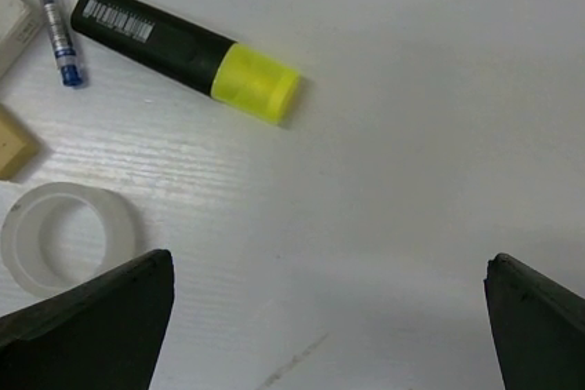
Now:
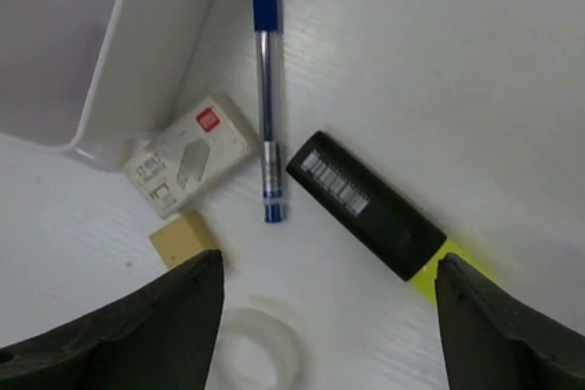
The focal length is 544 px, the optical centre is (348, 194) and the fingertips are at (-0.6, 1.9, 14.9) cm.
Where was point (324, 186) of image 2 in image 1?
[108, 25]
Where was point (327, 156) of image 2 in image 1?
out of view
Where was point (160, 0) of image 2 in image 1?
out of view
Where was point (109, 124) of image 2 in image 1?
out of view
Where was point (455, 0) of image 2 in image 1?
out of view
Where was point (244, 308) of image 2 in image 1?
[66, 186]
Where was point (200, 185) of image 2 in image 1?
out of view
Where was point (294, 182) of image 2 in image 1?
[83, 39]
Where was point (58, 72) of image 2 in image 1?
out of view
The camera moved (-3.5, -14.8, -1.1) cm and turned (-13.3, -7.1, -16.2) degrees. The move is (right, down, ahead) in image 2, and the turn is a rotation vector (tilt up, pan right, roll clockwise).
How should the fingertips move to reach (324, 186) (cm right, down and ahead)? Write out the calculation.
Match in image 1: (108, 25)
Lens distortion: small
Without the rotation = (108, 25) rotated by (13.3, 7.1, 16.2) degrees = (239, -173)
Parallax in y = -173 - 186 = -359 px
Pixels from centre = -173 - 194 = -367 px
Depth = (focal length * move down - pixels from centre * move ahead) / parallax = (544 * (-14.8) - (-367) * (-1.1)) / (-359) = (-8051.2 - 403.7) / (-359) = -8454.9 / (-359) = 23.6 cm
Right of the camera = (x - centre x) * depth / focal length = (324 - 348) * 23.6 / 544 = -1.0 cm
Down from the camera = (y - centre y) * depth / focal length = (186 - 194) * 23.6 / 544 = -0.3 cm
Offset = (right, down, depth) - fingertips = (-1.0, -0.3, 23.6) - (-0.6, 1.9, 14.9) = (-0.4, -2.2, 8.7) cm
Would closing now pinch that exact spot? no
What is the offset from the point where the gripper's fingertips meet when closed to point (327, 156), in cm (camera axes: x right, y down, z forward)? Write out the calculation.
Match in image 1: out of view, so can't triangulate
Depth by eye ≈ 23.2 cm
Right of the camera = (x - centre x) * depth / focal length = (327 - 348) * 23.2 / 544 = -0.9 cm
Down from the camera = (y - centre y) * depth / focal length = (156 - 194) * 23.2 / 544 = -1.6 cm
Offset = (right, down, depth) - fingertips = (-0.9, -1.6, 23.2) - (-0.6, 1.9, 14.9) = (-0.3, -3.5, 8.3) cm
Would closing now pinch that exact spot? no
